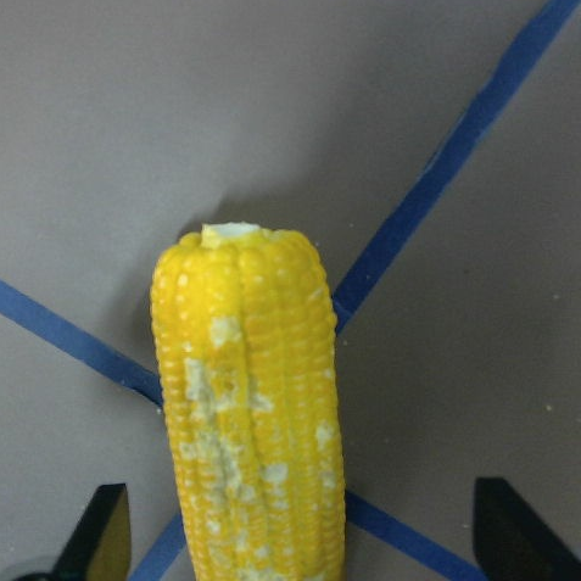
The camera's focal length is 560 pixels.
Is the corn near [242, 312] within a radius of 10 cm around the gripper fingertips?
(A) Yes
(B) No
A
